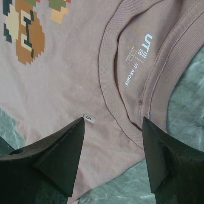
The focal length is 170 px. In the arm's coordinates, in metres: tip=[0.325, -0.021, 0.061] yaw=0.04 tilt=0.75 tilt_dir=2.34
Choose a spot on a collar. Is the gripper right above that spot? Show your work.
Collar: pixel (149, 85)
Going straight down, the gripper lands at: (134, 107)
Offset right in the image ≈ 0.017 m
Offset up in the image ≈ 0.027 m
Image right, in the arm's axes = (cos(yaw), sin(yaw)) = (cos(0.04), sin(0.04)) = (0.999, 0.040)
Image up, in the arm's axes = (-sin(yaw), cos(yaw)) = (-0.040, 0.999)
Move = offset right × image right + offset up × image up = 0.017 × (0.999, 0.040) + 0.027 × (-0.040, 0.999) = (0.016, 0.028) m
New position = tip + move = (0.325, -0.021) + (0.016, 0.028) = (0.341, 0.007) m
Distance to move = √(0.016² + 0.028²) = 0.032 m
Lined up (within 0.02 m)? 0.032 ≥ 0.02, so no
